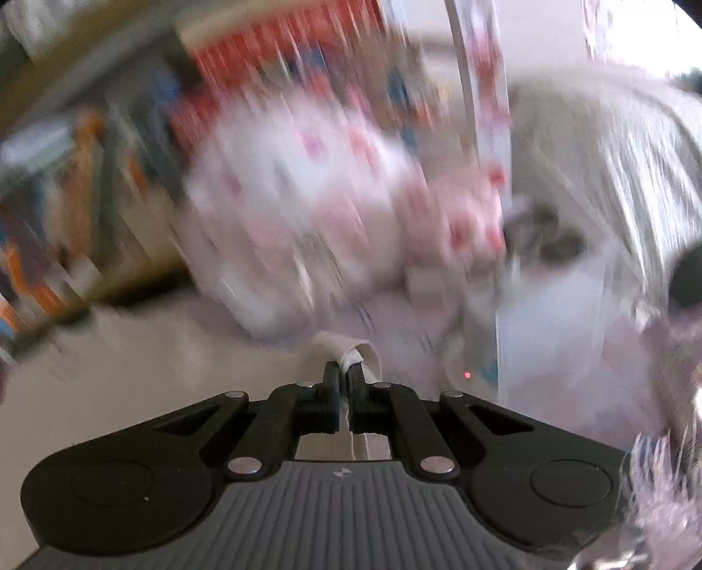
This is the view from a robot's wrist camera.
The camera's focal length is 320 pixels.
Looking through the camera, the spot at pixel column 317, row 65 is about 26.0 cm away.
Measured point to point, the spot at pixel column 340, row 300 and the spot at pixel column 317, row 65 are 22.7 cm apart.
The spot at pixel column 161, row 161 is at a depth of 32.5 cm.
